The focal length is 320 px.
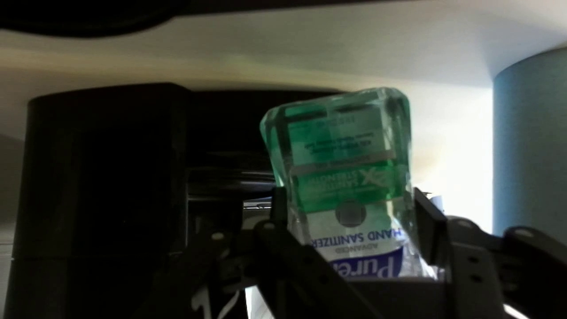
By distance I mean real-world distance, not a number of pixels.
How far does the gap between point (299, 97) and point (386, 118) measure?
0.287 ft

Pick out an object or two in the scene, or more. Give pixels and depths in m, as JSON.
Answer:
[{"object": "bottle", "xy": [345, 181], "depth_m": 0.142}]

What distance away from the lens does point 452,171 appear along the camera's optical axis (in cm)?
52.6

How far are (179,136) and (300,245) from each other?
134 millimetres

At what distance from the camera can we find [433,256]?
0.133 meters

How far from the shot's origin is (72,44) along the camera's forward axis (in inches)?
6.25

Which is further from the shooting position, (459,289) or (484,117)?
(484,117)

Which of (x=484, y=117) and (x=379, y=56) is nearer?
(x=379, y=56)

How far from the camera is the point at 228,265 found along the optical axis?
0.368 feet

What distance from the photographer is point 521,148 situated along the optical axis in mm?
172

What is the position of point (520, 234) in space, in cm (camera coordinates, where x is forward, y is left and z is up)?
(11.3, -8.1, -2.6)

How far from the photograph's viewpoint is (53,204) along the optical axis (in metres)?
0.203

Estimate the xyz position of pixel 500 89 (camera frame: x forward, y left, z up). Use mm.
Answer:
(192, -126, 42)

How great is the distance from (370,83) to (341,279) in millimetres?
150

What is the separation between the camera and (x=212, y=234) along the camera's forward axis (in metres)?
0.115

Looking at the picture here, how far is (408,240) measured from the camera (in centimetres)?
14.2

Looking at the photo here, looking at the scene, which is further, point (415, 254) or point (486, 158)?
point (486, 158)

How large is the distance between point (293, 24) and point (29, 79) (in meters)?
0.163
